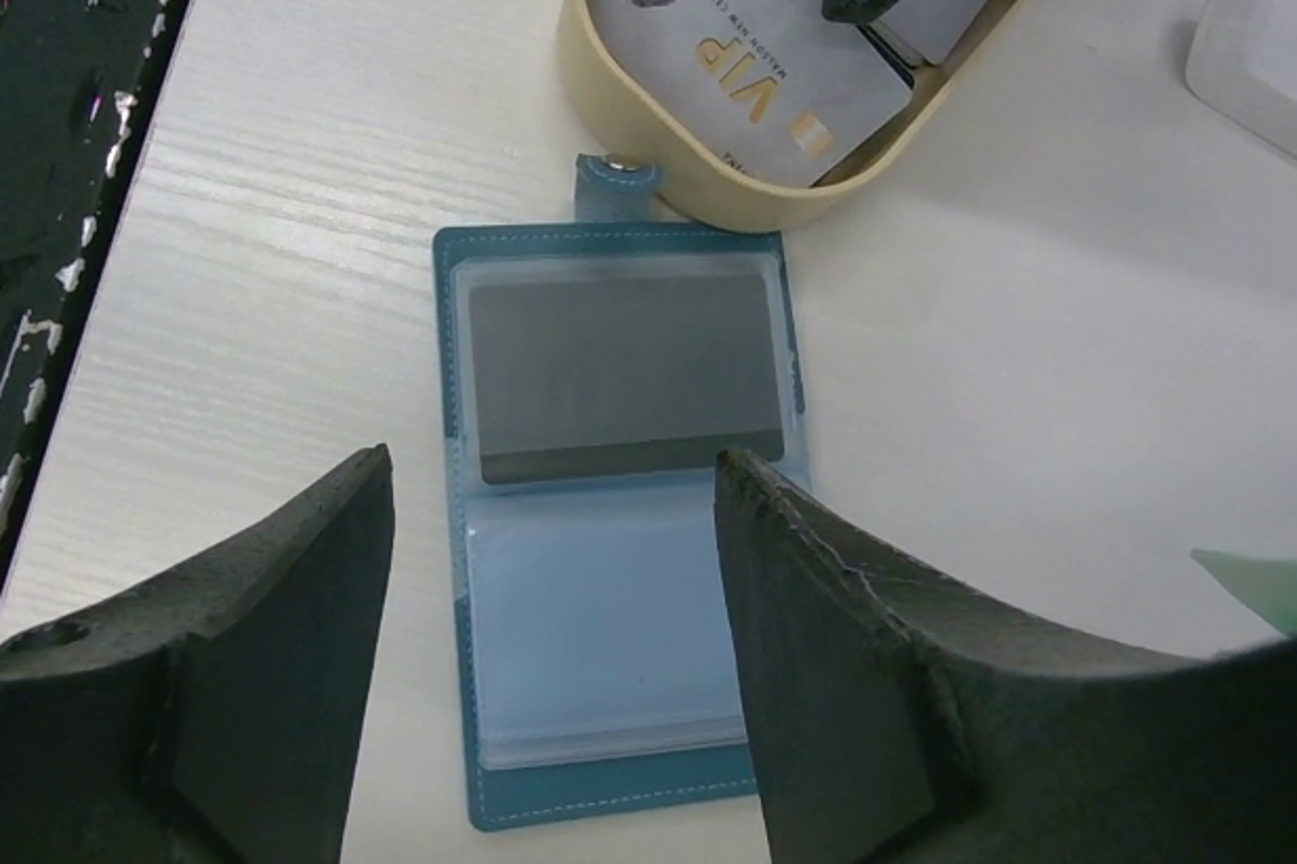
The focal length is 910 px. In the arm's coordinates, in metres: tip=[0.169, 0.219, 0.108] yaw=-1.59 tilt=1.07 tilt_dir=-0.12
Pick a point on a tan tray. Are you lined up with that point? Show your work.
Tan tray: pixel (730, 200)
Spot straight below the gripper: (487, 487)
Error right in the image: about 0.064 m
Error up in the image: about 0.077 m
Image right, in the arm's axes = (cos(yaw), sin(yaw)) = (cos(-1.59), sin(-1.59)) = (-0.019, -1.000)
Image up, in the arm's axes = (-sin(yaw), cos(yaw)) = (1.000, -0.019)
Move = error right * image right + error up * image up = 0.064 * (-0.019, -1.000) + 0.077 * (1.000, -0.019) = (0.076, -0.065) m
Target = tip + move = (0.169, 0.219) + (0.076, -0.065) = (0.245, 0.154) m
Distance to move = sqrt(0.076^2 + (-0.065)^2) = 0.100 m
Lined up (within 0.02 m)? 0.100 >= 0.02, so no
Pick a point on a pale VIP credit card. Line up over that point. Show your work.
Pale VIP credit card: pixel (772, 76)
Spot straight below the gripper: (487, 487)
Error right in the image: about 0.084 m
Error up in the image: about 0.124 m
Image right, in the arm's axes = (cos(yaw), sin(yaw)) = (cos(-1.59), sin(-1.59)) = (-0.019, -1.000)
Image up, in the arm's axes = (-sin(yaw), cos(yaw)) = (1.000, -0.019)
Move = error right * image right + error up * image up = 0.084 * (-0.019, -1.000) + 0.124 * (1.000, -0.019) = (0.122, -0.086) m
Target = tip + move = (0.169, 0.219) + (0.122, -0.086) = (0.291, 0.133) m
Distance to move = sqrt(0.122^2 + (-0.086)^2) = 0.149 m
Lined up to begin with (within 0.02 m)? 0.149 >= 0.02, so no
